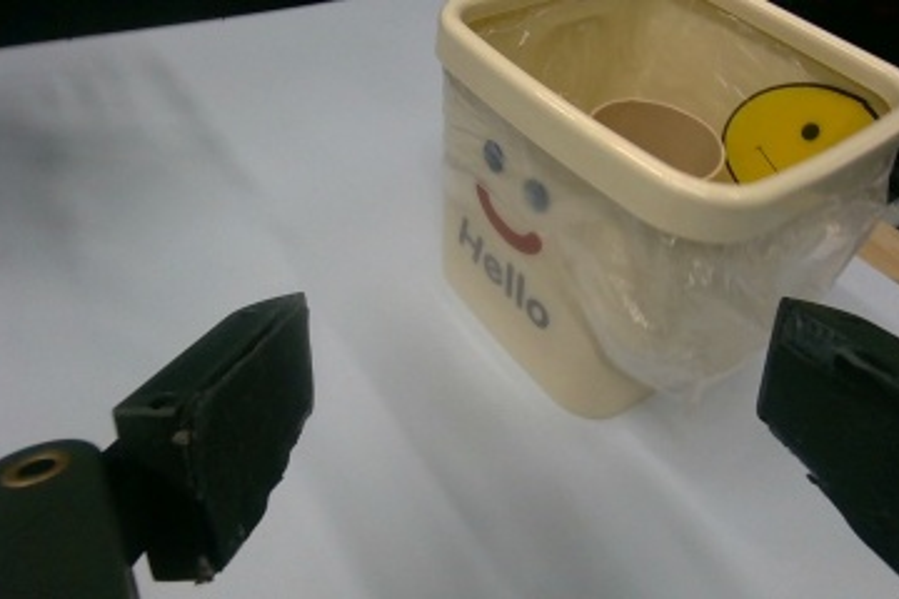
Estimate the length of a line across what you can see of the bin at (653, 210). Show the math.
Actual span ≈ 19.0 cm
Edges: (445, 209), (880, 209)
Apparent span = 880 - 445 = 435 px
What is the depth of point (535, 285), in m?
0.240
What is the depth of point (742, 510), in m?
0.249
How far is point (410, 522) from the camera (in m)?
0.230
